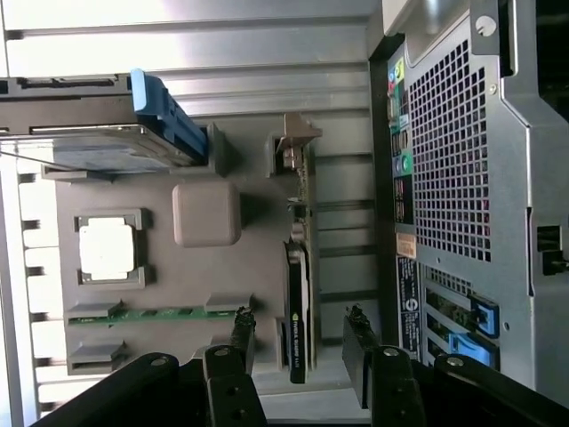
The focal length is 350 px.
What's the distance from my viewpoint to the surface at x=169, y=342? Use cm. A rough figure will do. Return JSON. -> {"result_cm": 30}
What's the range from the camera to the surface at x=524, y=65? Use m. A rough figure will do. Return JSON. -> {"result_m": 0.15}
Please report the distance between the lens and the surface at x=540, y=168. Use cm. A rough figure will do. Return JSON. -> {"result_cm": 14}
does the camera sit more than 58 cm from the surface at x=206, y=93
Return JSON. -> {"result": false}
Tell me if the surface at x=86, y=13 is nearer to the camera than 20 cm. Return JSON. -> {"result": false}
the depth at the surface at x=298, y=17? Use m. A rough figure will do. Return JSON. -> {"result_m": 0.30}
